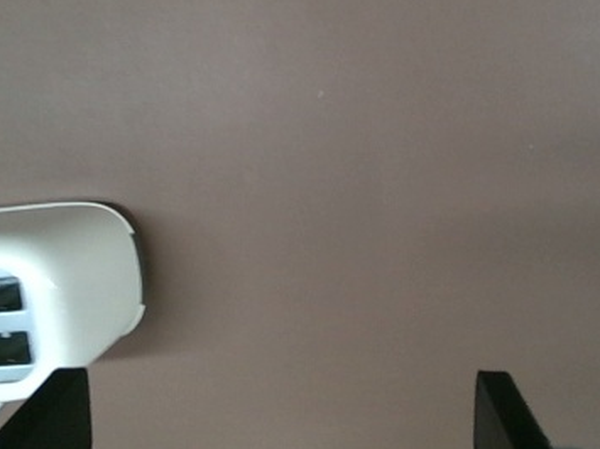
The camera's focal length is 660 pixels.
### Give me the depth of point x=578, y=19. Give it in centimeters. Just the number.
56.2

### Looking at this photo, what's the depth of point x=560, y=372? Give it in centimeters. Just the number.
62.4

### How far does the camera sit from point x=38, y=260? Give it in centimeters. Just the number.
49.2

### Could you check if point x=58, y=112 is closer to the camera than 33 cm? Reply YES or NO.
NO.

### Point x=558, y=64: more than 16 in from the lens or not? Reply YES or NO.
YES.

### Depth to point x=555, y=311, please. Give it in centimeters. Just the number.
61.4

